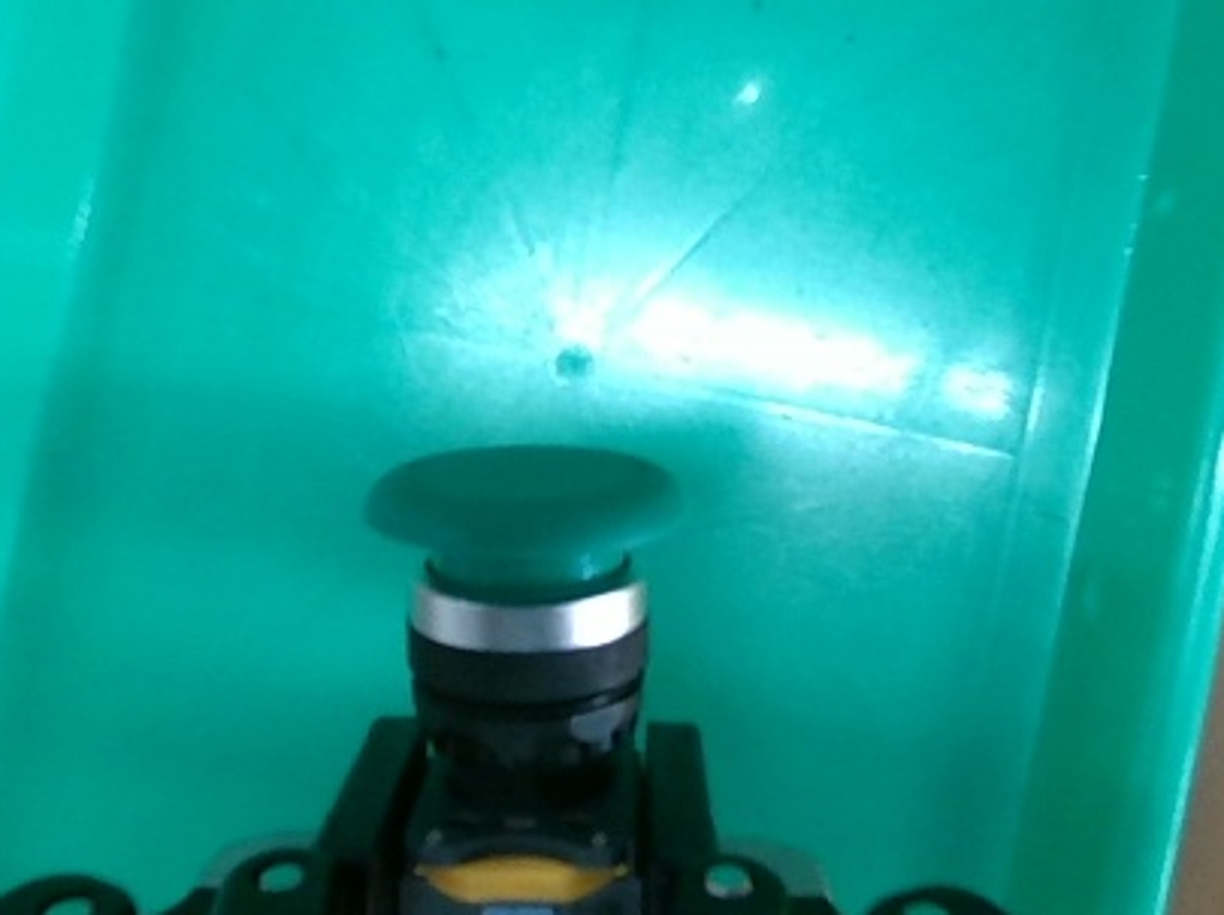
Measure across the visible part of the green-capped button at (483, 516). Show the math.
Physical size: about 4.0 cm
Endpoints: (367, 520), (675, 510)
Apparent size = sqrt((675 - 367)^2 + (520 - 510)^2) = 308 px
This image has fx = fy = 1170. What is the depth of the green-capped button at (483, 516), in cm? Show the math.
Distance from the camera = focal length * physical size / apparent size = 1170 * 4.0 / 308 = 15.2 cm
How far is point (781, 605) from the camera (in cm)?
23.4
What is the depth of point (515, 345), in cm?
23.7
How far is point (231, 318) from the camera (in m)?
0.239
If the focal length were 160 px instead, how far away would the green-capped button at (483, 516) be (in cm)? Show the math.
Distance from the camera = focal length * physical size / apparent size = 160 * 4.0 / 308 = 2.1 cm
